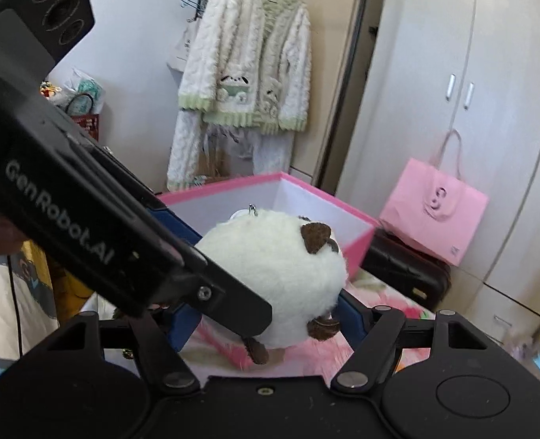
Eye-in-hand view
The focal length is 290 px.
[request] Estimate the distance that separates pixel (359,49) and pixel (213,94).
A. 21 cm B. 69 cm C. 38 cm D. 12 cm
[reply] B
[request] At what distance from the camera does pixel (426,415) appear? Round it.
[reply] 4 cm
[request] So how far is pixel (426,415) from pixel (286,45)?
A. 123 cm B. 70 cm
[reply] A
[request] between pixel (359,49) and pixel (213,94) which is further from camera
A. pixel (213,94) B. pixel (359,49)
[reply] B
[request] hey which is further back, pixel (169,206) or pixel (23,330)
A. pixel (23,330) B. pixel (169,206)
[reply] A
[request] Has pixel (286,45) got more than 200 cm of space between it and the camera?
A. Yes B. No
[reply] B
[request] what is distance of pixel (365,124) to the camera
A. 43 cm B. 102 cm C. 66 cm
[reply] B
